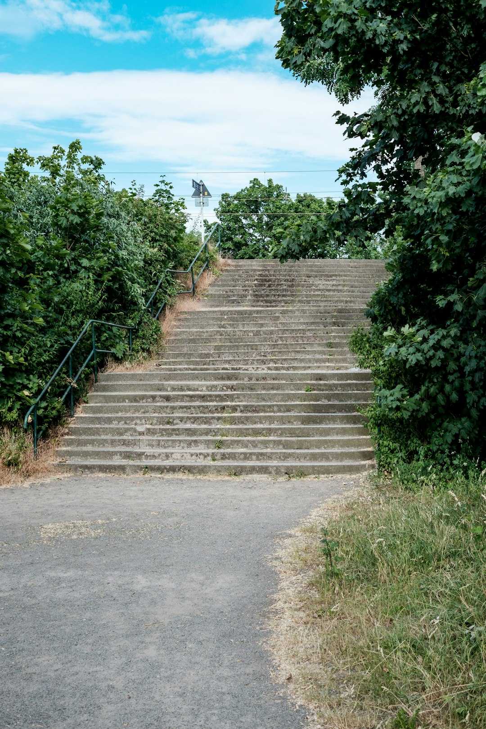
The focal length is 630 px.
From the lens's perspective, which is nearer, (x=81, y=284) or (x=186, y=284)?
(x=81, y=284)

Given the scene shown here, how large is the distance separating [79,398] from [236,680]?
8334mm

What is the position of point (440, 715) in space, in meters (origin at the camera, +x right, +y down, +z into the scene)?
(0.92, 1.63, 2.92)

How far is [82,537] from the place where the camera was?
6387 mm

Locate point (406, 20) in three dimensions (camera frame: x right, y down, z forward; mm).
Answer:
(1695, -3564, 6516)

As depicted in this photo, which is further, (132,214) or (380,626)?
(132,214)

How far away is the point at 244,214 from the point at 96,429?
18805 millimetres

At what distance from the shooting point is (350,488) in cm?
797

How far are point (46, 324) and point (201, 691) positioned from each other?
339 inches

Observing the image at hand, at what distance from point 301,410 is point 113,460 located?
123 inches

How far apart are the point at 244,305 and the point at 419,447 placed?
28.9 ft

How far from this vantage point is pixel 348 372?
1138 centimetres

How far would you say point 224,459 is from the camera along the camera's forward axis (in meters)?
9.38

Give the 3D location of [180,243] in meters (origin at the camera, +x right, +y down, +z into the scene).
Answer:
(-1.61, -3.12, 16.22)

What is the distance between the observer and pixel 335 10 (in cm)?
599

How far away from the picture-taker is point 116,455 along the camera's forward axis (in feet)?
31.7

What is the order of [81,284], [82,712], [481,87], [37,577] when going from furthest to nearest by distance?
[81,284]
[37,577]
[481,87]
[82,712]

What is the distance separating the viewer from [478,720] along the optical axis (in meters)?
2.81

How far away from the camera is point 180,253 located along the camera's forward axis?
16391 millimetres

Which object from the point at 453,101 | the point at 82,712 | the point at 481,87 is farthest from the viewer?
the point at 453,101

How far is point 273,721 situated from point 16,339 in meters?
7.92

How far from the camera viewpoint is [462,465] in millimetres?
7000

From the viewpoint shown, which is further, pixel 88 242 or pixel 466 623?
pixel 88 242
